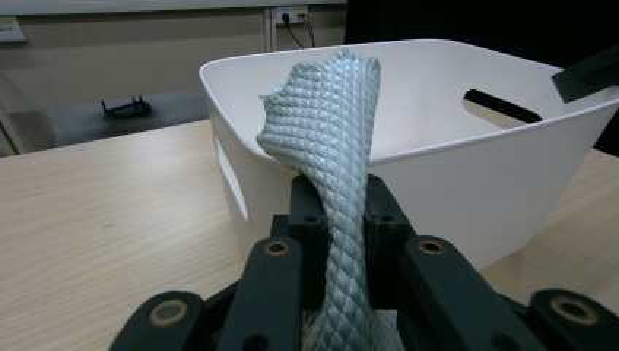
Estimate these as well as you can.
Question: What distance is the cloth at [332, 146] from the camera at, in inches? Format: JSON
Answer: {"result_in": 3.6}

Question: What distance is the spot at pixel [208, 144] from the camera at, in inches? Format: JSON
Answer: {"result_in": 17.3}

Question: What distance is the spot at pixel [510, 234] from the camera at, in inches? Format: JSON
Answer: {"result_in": 9.8}

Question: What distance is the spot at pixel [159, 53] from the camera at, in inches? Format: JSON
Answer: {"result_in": 54.8}

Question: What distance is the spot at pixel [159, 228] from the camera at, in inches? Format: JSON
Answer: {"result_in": 11.9}

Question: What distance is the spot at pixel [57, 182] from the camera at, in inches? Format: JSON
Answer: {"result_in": 14.2}

